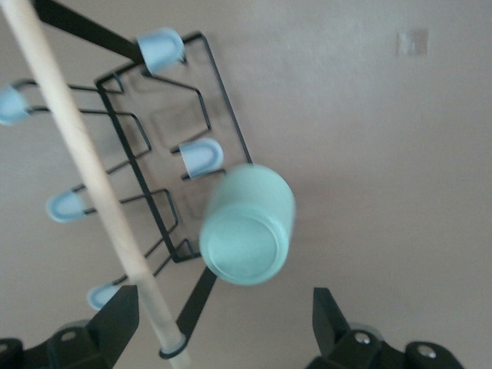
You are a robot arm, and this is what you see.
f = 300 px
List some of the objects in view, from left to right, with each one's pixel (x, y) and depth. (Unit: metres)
wooden stick: [23, 21], 0.152 m
black metal mug rack: [51, 12], 0.166 m
light blue cup: [246, 232], 0.176 m

